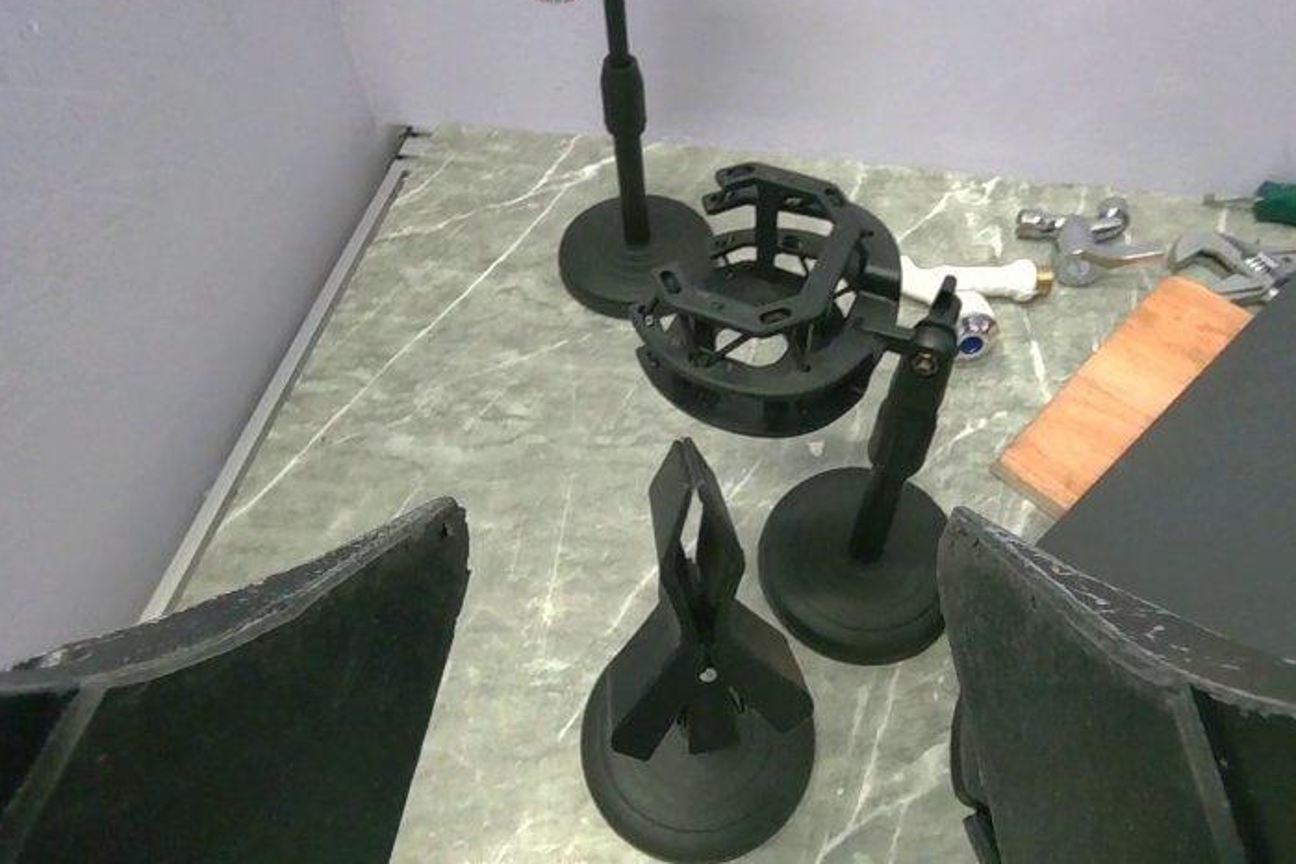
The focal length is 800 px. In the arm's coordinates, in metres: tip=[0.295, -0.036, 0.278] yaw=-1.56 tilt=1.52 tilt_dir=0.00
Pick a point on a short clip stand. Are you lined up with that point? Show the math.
Short clip stand: at (696, 724)
Spot straight below the gripper: (700, 618)
Offset right in the picture: about -0.001 m
Offset up in the picture: about -0.014 m
Picture right, in the arm's axes = (cos(yaw), sin(yaw)) = (cos(-1.56), sin(-1.56)) = (0.011, -1.000)
Picture up, in the arm's axes = (-sin(yaw), cos(yaw)) = (1.000, 0.011)
Move = offset right * picture right + offset up * picture up = -0.001 * (0.011, -1.000) + (-0.014) * (1.000, 0.011) = (-0.014, 0.001) m
Target = tip + move = (0.295, -0.036) + (-0.014, 0.001) = (0.281, -0.035) m
Length of the move = sqrt((-0.014)^2 + 0.001^2) = 0.014 m
Lined up (within 0.02 m)? 0.014 < 0.02, so yes
